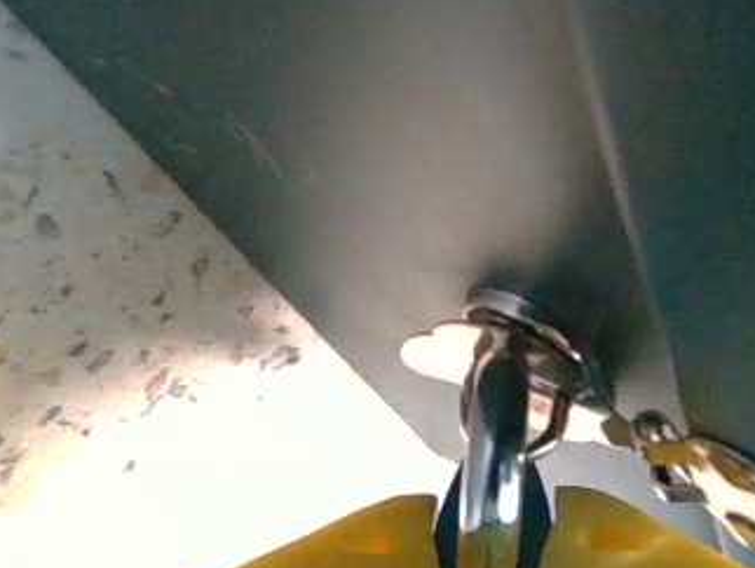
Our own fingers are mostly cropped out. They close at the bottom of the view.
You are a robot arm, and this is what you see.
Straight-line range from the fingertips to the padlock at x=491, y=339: 2.3 cm.
